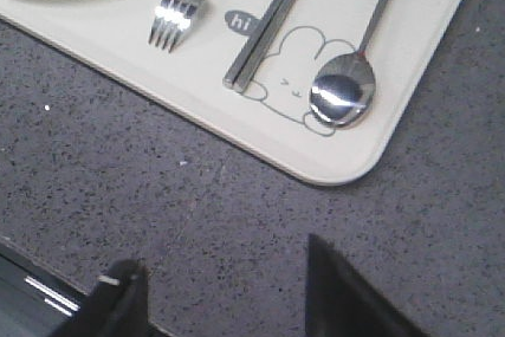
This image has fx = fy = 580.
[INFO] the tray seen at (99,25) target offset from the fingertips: Left 82mm, up 8mm, forward 279mm
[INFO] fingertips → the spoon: 250mm
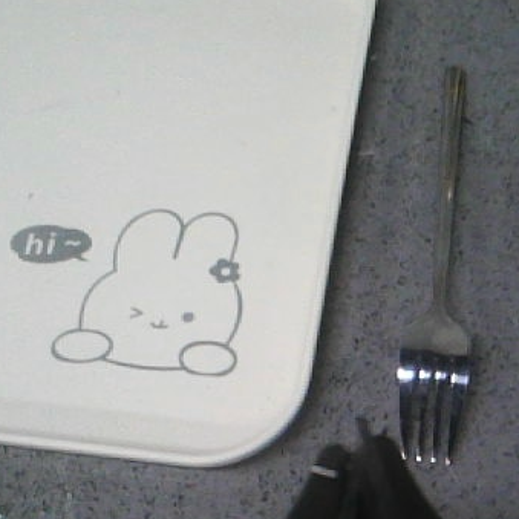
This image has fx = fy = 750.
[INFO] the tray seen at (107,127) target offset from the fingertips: Left 109mm, up 22mm, forward 236mm
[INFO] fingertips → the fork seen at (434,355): 155mm
